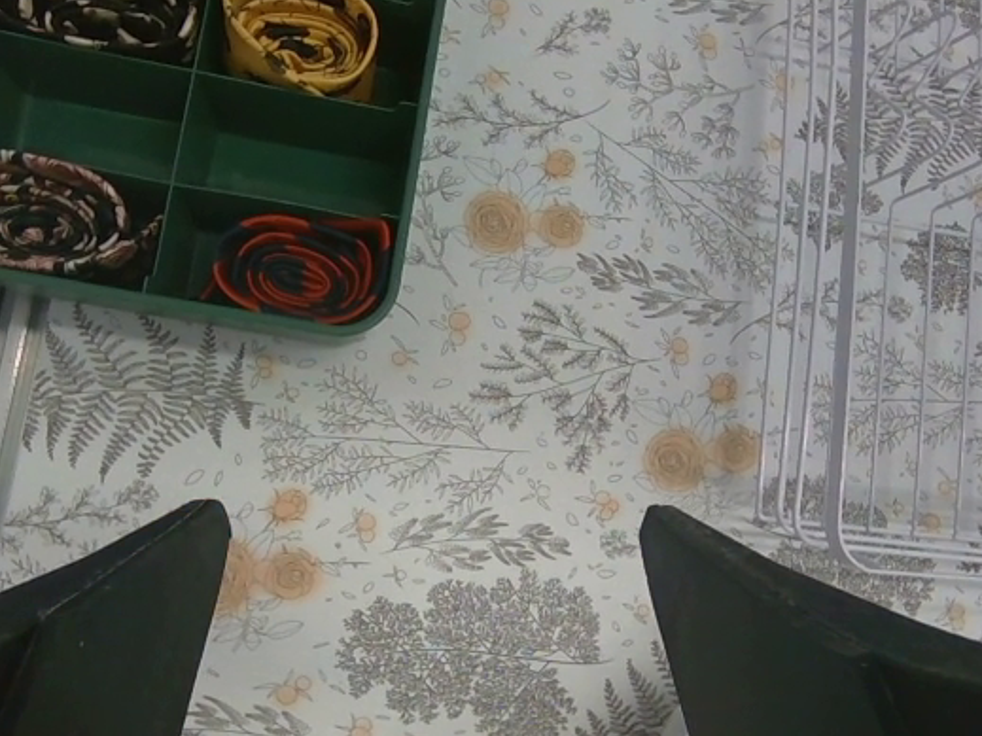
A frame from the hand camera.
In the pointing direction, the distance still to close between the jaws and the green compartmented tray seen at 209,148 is 31 cm.
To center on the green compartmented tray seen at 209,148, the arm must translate left.
